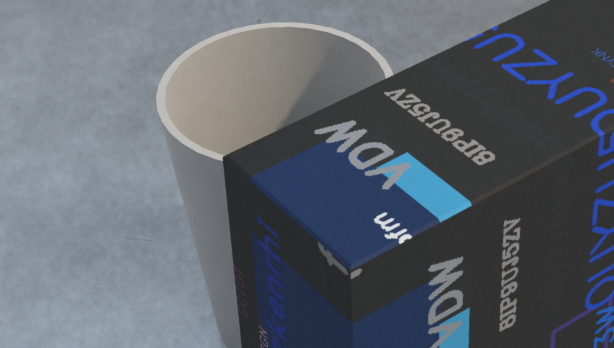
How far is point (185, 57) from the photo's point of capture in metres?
0.590

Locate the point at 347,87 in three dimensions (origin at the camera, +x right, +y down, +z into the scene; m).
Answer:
(0.015, -0.032, 0.605)

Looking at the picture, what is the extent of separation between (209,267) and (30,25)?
25.9 cm

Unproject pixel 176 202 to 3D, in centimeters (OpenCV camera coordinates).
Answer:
(-5.6, 1.2, 70.1)

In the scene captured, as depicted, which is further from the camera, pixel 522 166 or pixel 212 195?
pixel 212 195

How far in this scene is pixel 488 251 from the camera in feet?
1.317

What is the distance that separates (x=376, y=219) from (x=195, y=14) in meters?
0.442

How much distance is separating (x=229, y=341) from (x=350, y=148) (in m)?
0.235

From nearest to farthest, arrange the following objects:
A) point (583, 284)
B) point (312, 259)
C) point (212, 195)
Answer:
point (312, 259) < point (583, 284) < point (212, 195)

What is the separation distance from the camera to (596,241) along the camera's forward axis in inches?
16.89

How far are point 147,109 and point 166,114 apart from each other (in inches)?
7.48

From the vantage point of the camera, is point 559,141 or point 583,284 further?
point 583,284

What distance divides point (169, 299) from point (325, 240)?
28.4 cm

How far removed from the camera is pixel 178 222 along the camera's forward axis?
690 millimetres

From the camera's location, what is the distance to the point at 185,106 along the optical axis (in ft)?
1.953

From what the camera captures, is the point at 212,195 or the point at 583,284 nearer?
the point at 583,284

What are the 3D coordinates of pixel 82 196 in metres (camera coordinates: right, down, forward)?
(-0.097, 0.010, 0.707)

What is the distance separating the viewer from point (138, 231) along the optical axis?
0.687 meters

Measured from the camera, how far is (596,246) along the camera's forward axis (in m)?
0.430

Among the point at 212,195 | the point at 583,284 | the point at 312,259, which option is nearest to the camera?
the point at 312,259

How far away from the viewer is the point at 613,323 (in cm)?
45.7

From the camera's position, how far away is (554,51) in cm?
43.3

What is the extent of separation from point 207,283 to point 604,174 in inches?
9.11
